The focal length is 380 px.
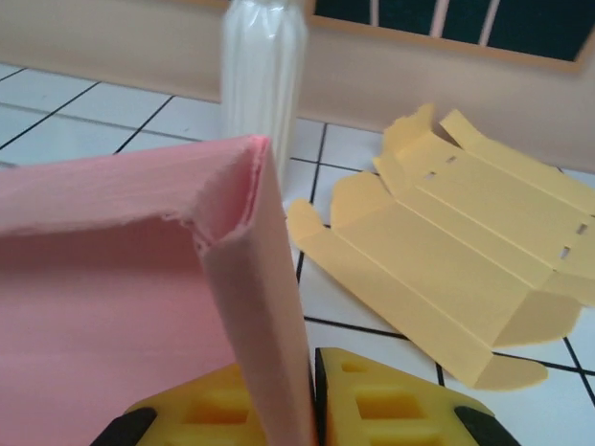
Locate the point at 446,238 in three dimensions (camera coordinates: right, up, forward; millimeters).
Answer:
(132, -14, 337)

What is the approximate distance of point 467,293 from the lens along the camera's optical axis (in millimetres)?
283

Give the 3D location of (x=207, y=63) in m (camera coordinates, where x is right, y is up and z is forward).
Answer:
(-0.117, 0.207, 0.493)

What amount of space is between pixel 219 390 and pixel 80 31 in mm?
572

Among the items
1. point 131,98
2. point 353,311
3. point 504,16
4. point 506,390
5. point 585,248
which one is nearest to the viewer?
point 506,390

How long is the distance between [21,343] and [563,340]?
32.5 cm

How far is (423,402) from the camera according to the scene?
65 mm

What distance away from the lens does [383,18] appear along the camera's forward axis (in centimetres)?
43.6

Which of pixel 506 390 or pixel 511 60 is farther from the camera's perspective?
pixel 511 60

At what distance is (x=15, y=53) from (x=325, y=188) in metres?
0.479

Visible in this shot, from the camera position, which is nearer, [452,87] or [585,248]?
[585,248]

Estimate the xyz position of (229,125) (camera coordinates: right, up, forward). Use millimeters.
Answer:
(-52, 74, 289)

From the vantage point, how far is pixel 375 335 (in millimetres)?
252

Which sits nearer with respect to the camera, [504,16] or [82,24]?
[504,16]

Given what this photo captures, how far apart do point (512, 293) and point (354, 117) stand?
305 mm

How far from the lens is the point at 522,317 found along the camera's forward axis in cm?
26.6

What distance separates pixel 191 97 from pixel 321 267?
33.4 centimetres

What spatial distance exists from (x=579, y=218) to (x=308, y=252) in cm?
29.0

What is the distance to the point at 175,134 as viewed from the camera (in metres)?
0.415

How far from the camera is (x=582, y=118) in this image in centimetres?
47.1

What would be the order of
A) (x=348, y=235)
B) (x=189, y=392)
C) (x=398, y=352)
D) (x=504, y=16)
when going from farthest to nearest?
(x=504, y=16) > (x=348, y=235) > (x=398, y=352) > (x=189, y=392)

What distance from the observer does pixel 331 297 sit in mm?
273

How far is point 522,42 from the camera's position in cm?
43.2
